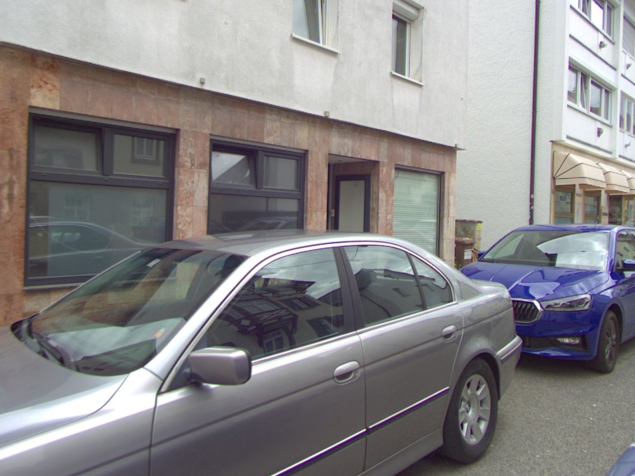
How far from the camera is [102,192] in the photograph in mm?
4990

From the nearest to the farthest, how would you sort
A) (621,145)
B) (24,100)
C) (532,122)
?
(24,100) → (532,122) → (621,145)

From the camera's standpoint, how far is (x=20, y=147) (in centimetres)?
428

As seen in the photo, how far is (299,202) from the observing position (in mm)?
7124

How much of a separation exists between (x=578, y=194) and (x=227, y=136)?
12.7 meters

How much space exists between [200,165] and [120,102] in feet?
3.91

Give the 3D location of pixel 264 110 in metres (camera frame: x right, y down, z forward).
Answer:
(-0.75, -1.72, 6.41)

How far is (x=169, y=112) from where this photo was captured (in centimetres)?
537

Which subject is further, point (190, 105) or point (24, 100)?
point (190, 105)

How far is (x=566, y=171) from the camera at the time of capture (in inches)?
530

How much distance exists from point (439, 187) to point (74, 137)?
7.30 meters

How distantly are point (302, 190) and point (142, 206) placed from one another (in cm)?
253

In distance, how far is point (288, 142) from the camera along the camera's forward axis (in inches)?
265

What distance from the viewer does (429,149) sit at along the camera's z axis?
9.38 metres

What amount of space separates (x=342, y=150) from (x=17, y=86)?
4.72m

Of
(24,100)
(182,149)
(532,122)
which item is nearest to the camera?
(24,100)

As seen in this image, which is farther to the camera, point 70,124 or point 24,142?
point 70,124

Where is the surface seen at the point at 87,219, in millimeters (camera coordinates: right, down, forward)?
(-2515, -185, 4879)

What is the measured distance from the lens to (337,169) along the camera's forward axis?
8.89 meters

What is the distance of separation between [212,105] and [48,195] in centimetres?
226

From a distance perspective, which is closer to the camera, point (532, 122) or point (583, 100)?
point (532, 122)

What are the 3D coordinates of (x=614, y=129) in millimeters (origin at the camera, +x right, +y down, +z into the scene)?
(10055, -3571, 16799)

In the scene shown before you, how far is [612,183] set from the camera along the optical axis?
1493 cm
